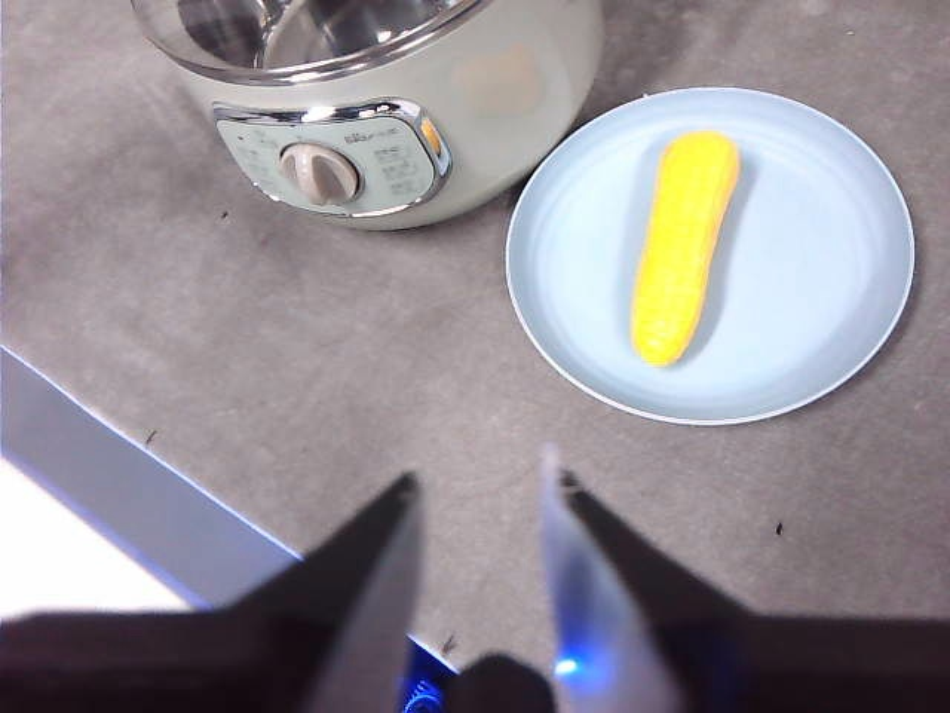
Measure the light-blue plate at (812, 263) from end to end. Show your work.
Physical span ~ 20.0 cm
Opposite edges: (506, 256), (912, 256)
Span in pixels = 912 - 506 = 406 px
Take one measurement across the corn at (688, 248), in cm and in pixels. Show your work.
Physical span ~ 3.4 cm
Opposite edges: (646, 238), (712, 255)
Span in pixels = sqrt((712 - 646)**2 + (255 - 238)**2) = 68 px
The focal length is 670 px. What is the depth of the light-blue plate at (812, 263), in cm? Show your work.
Depth = focal length * physical span / span in pixels = 670 * 20.0 / 406 = 33.0 cm
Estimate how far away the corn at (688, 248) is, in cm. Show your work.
Depth = focal length * physical span / span in pixels = 670 * 3.4 / 68 = 33.5 cm
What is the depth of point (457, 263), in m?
0.404
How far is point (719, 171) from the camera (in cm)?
34.8
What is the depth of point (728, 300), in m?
0.354
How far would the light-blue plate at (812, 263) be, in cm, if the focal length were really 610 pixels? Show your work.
Depth = focal length * physical span / span in pixels = 610 * 20.0 / 406 = 30.0 cm
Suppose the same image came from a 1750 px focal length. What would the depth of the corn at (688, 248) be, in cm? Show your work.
Depth = focal length * physical span / span in pixels = 1750 * 3.4 / 68 = 87.5 cm
